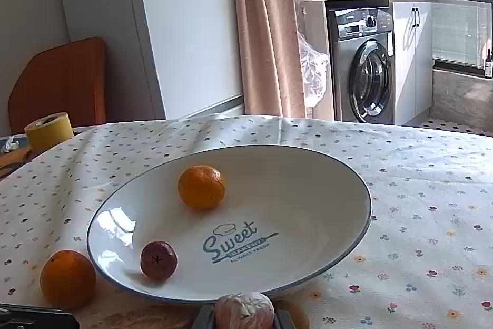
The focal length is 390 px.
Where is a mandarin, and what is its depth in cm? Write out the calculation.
Location: (203, 187)
Edges: (177, 189), (225, 189)
Span in pixels = 225 - 177 = 48 px
Real span ≈ 4.2 cm
Depth = focal length · real span / span in pixels = 390 · 4.2 / 48 = 34.1 cm
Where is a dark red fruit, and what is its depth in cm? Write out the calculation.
Location: (158, 260)
Edges: (145, 245), (170, 275)
Span in pixels = √((170 - 145)² + (275 - 245)²) = 39 px
Real span ≈ 2.8 cm
Depth = focal length · real span / span in pixels = 390 · 2.8 / 39 = 28.0 cm
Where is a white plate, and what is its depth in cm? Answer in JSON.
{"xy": [289, 211], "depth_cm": 32.1}
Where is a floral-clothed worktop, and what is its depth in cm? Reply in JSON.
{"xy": [473, 243], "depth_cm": 26.7}
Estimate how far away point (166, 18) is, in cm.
100.2
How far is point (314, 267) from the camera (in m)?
0.250
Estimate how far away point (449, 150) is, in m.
0.412
